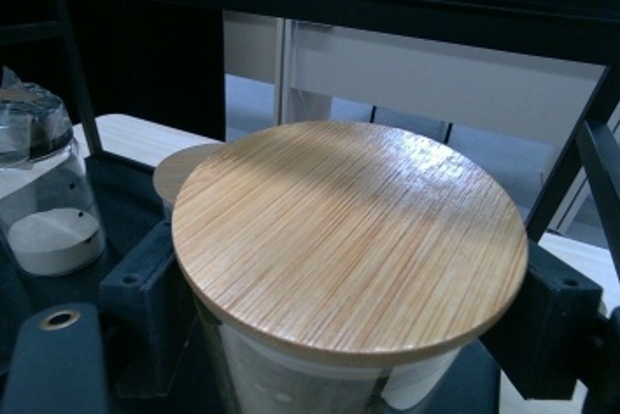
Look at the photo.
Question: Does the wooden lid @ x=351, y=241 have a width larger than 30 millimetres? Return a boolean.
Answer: true

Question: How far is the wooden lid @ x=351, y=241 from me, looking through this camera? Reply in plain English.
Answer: The camera is 59 millimetres from the wooden lid @ x=351, y=241.

